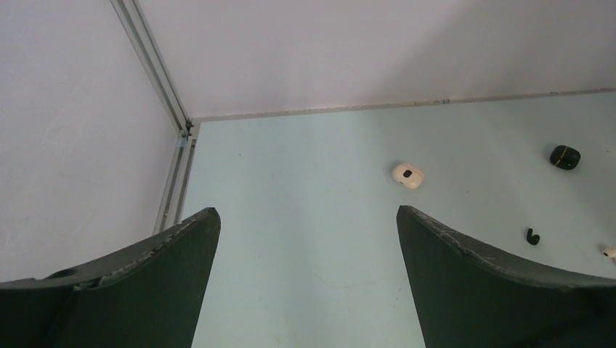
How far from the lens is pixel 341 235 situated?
1.717 feet

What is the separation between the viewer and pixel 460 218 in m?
0.538

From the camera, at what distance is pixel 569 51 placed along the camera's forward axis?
67.0 cm

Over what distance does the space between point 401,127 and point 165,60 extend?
50.7 centimetres

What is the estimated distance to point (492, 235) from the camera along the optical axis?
516 millimetres

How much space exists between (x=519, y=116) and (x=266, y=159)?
56.8cm

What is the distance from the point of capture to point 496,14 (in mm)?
598

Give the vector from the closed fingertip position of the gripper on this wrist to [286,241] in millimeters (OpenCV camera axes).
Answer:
(-38, 93, 371)

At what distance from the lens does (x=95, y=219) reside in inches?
16.79

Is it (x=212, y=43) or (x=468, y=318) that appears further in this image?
(x=212, y=43)

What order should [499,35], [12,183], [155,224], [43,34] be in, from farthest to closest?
[499,35]
[155,224]
[43,34]
[12,183]

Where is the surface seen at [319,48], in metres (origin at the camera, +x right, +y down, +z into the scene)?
(0.018, -0.253, 0.627)

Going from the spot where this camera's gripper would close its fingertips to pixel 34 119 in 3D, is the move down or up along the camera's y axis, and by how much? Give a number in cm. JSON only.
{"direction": "up", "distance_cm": 7.9}

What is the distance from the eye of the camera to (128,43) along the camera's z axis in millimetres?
548

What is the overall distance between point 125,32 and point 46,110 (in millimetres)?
248

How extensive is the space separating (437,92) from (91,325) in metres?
0.782

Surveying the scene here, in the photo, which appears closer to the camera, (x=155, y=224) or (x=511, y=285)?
(x=511, y=285)

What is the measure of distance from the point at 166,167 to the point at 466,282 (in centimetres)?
67.1

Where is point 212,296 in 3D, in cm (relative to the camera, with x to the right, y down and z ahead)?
(-14.7, 18.3, 46.7)

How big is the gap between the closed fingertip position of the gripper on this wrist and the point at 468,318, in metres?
0.083

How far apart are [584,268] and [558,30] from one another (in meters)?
0.474

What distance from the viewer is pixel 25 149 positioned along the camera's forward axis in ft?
1.071

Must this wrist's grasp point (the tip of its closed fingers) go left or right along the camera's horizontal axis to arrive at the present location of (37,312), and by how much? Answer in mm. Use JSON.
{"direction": "left", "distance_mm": 45}

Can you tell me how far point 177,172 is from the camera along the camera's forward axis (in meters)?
0.647

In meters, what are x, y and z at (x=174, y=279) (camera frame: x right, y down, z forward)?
(-0.045, 0.035, 0.102)

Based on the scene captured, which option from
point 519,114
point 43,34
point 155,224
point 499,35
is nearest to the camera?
point 43,34
